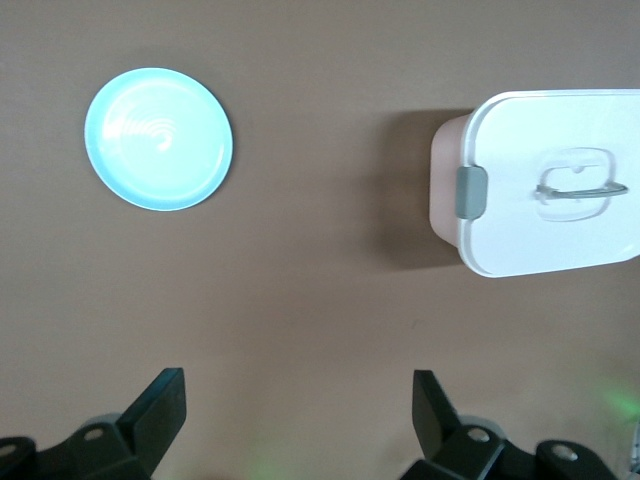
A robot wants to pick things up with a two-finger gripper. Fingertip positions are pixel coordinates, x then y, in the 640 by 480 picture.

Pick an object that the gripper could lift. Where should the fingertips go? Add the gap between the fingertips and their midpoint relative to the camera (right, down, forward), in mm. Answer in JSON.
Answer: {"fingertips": [[161, 62], [162, 124]], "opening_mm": 79, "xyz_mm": [-216, -202, 516]}

